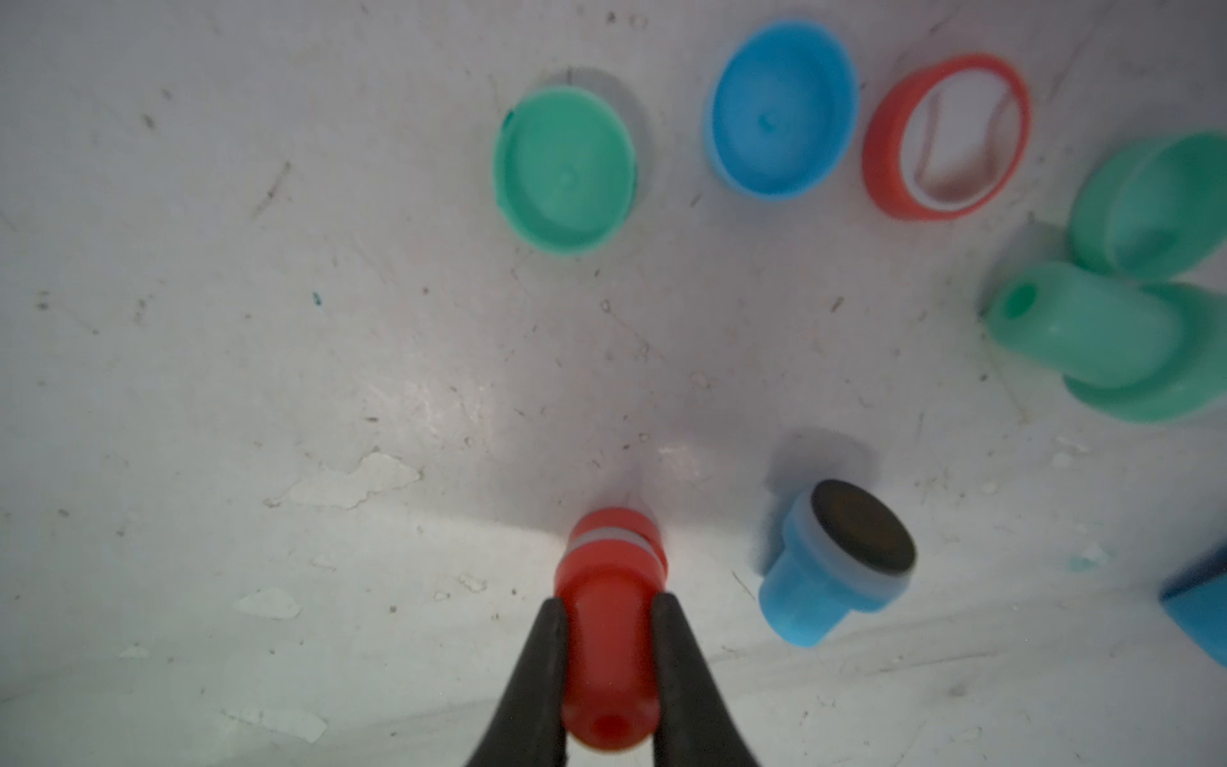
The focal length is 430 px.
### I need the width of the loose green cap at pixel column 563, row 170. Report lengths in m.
0.027 m.

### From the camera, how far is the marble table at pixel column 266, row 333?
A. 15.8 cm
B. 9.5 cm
B. 9.5 cm

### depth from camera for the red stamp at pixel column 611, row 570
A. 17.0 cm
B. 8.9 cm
B. 8.9 cm

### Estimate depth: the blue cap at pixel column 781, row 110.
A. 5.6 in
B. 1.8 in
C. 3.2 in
C. 3.2 in

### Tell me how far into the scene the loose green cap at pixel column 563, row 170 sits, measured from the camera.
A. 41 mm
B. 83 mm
B. 83 mm

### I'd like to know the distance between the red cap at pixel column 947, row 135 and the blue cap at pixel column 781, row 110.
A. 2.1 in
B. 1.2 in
B. 1.2 in

